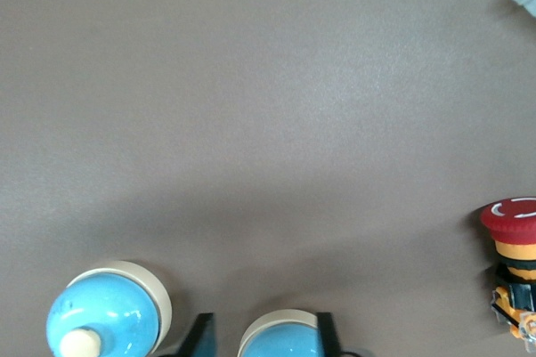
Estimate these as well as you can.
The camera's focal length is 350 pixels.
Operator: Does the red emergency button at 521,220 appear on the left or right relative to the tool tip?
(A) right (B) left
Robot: A
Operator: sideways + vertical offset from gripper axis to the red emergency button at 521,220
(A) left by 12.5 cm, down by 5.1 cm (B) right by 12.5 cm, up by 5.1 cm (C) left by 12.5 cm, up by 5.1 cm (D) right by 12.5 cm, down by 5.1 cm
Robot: B
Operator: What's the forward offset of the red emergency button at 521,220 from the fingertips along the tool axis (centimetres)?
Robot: 0.8 cm.
